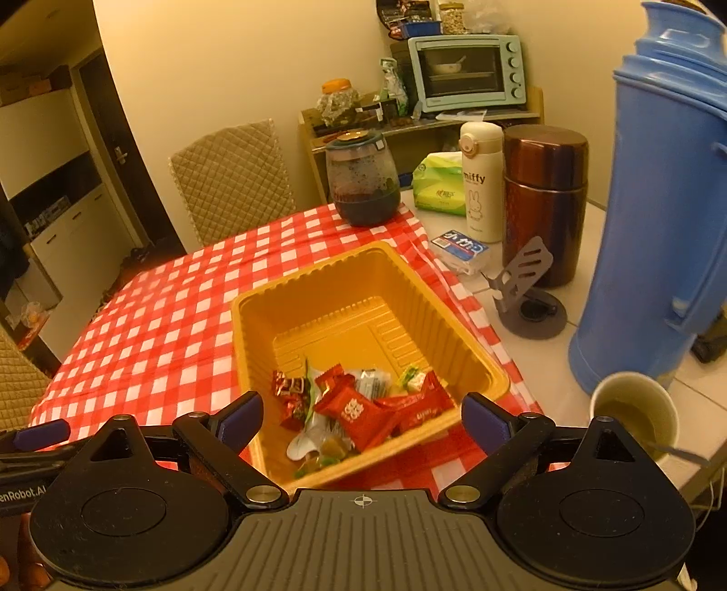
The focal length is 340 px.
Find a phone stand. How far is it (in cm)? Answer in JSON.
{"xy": [527, 282], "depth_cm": 32.9}
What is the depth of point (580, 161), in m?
0.293
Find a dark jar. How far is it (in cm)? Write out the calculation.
Position in the image: (364, 182)
Edge pixels: (328, 183), (397, 174)
Apparent size = √((397 − 328)² + (183 − 174)²) = 70 px
Actual size ≈ 12.2 cm
Depth = focal length × actual size / apparent size = 340 × 12.2 / 70 = 59.3 cm
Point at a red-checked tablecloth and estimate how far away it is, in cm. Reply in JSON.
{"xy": [159, 318], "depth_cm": 54.6}
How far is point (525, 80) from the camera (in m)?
0.987
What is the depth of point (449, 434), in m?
0.293
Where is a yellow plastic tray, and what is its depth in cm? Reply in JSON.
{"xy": [255, 318], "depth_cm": 41.5}
